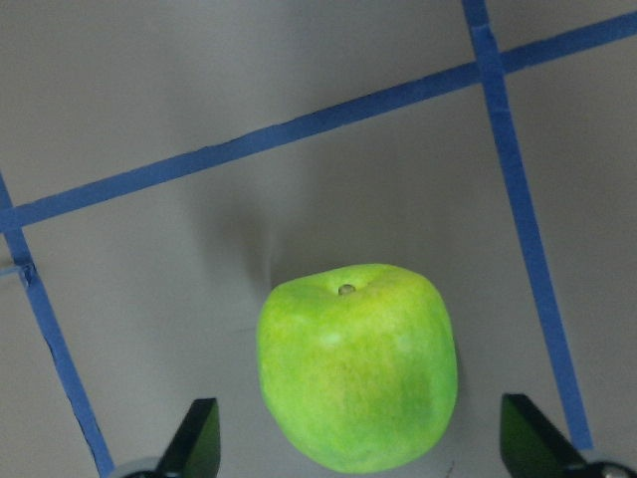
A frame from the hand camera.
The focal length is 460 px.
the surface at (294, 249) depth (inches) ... 8.7
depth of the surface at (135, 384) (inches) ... 9.1
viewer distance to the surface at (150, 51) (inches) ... 8.2
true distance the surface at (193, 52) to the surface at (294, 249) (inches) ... 4.0
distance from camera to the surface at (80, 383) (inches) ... 9.1
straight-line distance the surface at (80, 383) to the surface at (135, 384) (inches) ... 1.1
